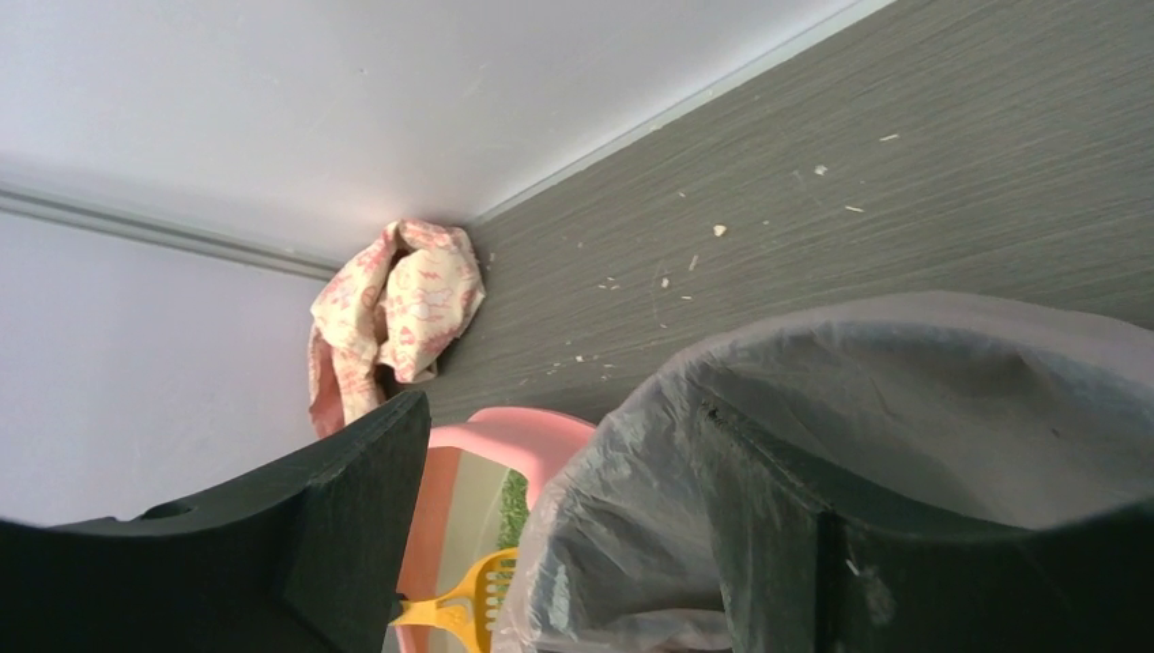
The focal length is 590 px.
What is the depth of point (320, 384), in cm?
87.1
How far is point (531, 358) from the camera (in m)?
0.658
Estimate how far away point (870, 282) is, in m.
0.398
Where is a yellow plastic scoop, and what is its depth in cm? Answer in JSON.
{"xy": [459, 612], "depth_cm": 49.5}
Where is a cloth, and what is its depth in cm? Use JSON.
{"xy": [395, 306], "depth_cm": 74.1}
